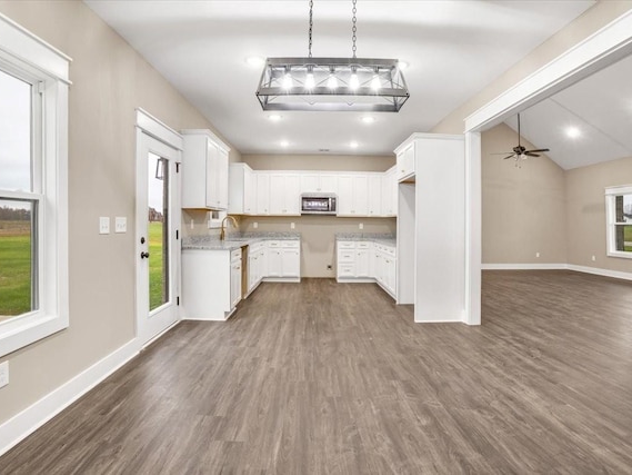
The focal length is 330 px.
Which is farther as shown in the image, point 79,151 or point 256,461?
point 79,151

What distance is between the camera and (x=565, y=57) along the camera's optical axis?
2568mm

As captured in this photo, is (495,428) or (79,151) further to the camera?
(79,151)

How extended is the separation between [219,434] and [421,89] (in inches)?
159

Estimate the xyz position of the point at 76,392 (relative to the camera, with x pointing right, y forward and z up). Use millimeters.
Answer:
(-1658, 2301, -1067)

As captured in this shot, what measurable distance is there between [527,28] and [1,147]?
386 cm

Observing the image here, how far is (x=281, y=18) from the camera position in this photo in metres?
2.68

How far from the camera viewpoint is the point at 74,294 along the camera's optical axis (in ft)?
7.73

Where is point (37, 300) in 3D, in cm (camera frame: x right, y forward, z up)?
(-179, 214, -41)

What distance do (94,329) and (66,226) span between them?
0.84 metres

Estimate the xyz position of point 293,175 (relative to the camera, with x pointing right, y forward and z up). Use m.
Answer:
(-0.48, 7.12, 1.34)

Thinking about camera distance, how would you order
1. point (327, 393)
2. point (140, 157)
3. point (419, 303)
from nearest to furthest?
1. point (327, 393)
2. point (140, 157)
3. point (419, 303)

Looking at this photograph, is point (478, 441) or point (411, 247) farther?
point (411, 247)

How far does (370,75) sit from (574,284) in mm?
6766

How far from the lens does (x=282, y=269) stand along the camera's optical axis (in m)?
6.94

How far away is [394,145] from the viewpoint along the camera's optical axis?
6.64 meters

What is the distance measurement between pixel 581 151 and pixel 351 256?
252 inches

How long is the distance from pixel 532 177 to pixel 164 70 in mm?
9241

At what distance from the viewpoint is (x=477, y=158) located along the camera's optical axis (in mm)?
3986

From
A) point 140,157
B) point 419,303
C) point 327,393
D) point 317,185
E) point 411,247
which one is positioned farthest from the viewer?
point 317,185

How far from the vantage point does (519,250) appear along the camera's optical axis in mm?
8877

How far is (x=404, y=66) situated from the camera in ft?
11.1

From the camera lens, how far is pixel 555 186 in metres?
9.01
